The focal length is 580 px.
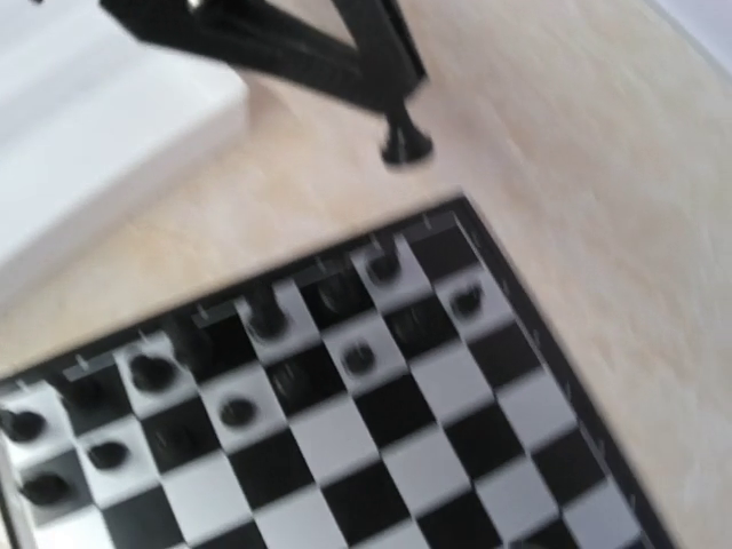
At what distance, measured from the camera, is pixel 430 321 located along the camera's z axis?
0.289 metres

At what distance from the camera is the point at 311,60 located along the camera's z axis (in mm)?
160

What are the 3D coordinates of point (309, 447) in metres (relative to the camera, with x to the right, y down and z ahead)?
(-0.023, 0.078, 0.257)

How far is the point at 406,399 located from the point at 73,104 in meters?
0.273

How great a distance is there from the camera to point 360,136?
35.3 centimetres

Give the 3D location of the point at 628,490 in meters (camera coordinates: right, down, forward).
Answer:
(0.132, 0.106, 0.263)

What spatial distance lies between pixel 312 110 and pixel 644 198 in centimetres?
22.2

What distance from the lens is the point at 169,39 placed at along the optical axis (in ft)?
0.487

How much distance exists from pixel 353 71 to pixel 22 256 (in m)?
0.209

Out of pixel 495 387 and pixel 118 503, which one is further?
pixel 495 387

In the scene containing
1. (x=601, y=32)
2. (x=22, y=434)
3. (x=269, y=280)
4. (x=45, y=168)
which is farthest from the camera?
(x=601, y=32)

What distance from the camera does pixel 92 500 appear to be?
0.237m

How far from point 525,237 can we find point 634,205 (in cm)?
8.5

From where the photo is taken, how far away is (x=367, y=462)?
257 mm

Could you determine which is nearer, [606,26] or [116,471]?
[116,471]

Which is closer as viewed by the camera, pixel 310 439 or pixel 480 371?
pixel 310 439

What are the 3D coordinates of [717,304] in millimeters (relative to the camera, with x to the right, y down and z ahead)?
(223, 19, 330)

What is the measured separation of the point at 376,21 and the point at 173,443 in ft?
0.649

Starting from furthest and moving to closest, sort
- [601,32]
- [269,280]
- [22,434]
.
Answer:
[601,32] > [269,280] > [22,434]

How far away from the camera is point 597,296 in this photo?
1.061 ft

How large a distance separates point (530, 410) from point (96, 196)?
246 mm

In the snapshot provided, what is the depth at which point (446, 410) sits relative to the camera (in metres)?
0.271

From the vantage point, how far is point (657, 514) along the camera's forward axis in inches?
10.19
